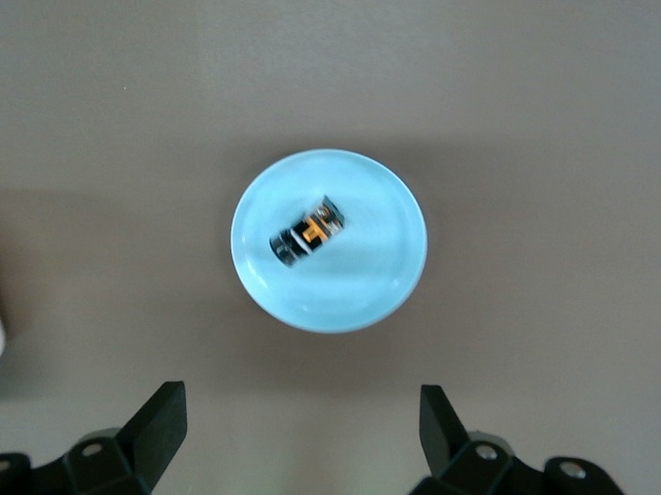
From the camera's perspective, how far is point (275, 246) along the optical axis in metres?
0.362

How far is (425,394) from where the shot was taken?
0.462ft

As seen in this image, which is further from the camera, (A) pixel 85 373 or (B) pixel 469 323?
(A) pixel 85 373

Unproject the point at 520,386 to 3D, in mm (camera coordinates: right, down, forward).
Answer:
(212, 156, 451)

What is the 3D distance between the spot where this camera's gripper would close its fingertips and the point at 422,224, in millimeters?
235

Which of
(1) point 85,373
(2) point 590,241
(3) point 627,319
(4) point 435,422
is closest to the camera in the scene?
(4) point 435,422

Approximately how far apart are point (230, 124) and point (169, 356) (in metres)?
0.265

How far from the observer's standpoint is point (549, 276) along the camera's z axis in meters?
0.401

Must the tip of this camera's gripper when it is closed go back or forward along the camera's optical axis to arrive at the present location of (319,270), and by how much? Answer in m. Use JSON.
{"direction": "forward", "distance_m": 0.236}

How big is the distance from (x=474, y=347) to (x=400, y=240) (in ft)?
0.502

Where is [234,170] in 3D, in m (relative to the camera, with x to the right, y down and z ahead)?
(-0.090, -0.072, 0.368)

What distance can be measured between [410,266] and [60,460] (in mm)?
321

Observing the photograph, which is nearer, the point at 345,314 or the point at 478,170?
the point at 478,170

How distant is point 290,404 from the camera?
18.37 inches

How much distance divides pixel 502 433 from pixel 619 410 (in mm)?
135

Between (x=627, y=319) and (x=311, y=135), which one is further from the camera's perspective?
(x=627, y=319)

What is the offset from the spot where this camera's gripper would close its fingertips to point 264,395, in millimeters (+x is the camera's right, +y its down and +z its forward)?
(-68, 110, 298)

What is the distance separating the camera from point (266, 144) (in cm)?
35.9

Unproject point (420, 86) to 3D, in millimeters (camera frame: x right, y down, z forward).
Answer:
(74, -139, 338)

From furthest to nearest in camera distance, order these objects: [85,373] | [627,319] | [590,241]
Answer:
[85,373]
[627,319]
[590,241]

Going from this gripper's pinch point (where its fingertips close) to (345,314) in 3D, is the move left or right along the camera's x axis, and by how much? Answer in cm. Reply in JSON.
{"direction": "right", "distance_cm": 2.4}

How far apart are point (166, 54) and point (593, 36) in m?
0.351

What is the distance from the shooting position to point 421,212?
0.378 meters

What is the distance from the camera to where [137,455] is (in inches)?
4.49

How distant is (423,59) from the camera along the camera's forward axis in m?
0.330

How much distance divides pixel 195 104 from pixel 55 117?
12.8 cm

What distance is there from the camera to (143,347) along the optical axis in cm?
44.1
